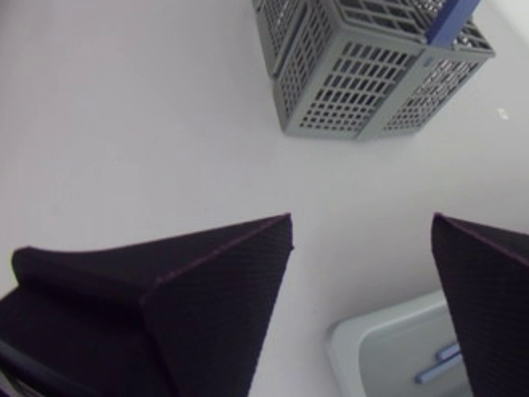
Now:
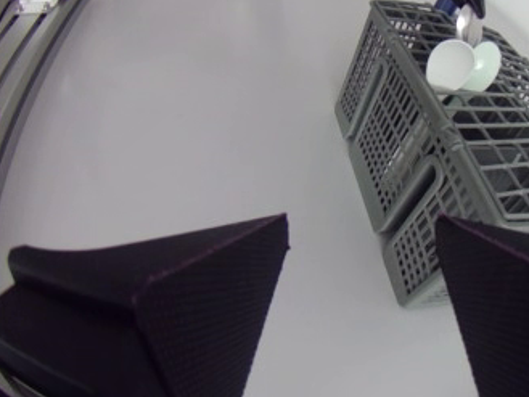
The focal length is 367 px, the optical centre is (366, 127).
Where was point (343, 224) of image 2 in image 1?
[243, 69]
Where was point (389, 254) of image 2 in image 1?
[277, 90]
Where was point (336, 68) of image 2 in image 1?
out of view
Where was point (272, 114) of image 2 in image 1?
out of view
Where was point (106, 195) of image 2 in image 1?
[57, 46]
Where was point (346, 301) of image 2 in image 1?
[236, 124]
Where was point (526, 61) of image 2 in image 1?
out of view
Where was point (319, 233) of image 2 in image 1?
[221, 74]
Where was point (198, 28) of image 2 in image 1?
out of view
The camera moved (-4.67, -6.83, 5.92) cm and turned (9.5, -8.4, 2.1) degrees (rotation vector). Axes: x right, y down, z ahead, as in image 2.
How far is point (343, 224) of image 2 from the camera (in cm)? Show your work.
Match in image 1: (243, 69)
Lens distortion: too large to triangulate
Depth ~ 26.9 cm
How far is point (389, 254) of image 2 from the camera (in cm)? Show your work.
Match in image 1: (277, 90)
Lens distortion: too large to triangulate
Depth ~ 24.8 cm
